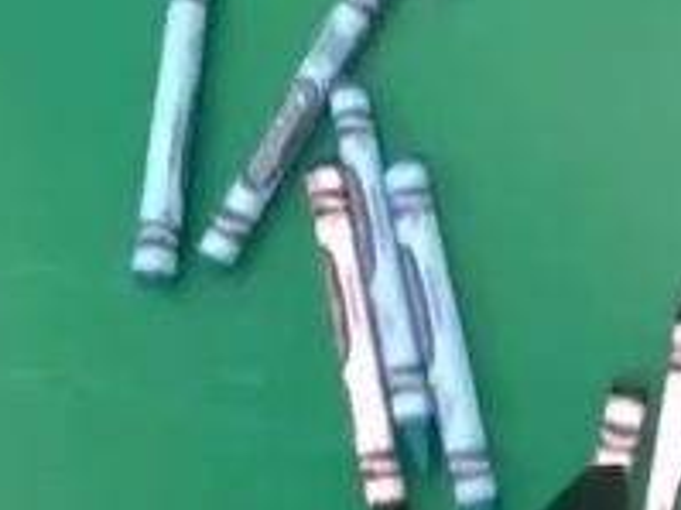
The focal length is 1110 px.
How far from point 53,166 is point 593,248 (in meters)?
0.134

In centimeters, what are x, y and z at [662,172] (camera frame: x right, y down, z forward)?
(7.2, -1.9, 24.6)

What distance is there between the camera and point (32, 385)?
0.285 meters

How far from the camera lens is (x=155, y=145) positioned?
0.922ft

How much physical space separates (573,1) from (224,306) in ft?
0.356

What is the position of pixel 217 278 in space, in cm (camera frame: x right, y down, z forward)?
(-2.7, 0.6, 27.7)

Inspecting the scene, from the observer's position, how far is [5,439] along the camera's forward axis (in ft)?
0.932

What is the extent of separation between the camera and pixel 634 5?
0.260 m

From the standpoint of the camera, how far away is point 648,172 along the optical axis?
9.73 inches

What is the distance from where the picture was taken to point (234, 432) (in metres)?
0.265

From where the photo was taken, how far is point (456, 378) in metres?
0.244

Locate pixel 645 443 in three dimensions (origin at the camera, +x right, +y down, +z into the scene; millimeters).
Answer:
(64, 40, 229)

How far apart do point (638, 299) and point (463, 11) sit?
8.3 cm

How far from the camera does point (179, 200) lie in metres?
0.278

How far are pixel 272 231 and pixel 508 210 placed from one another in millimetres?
56

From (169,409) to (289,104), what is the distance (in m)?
0.075

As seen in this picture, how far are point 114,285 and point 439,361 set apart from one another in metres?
0.084

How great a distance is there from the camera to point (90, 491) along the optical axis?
0.274 meters
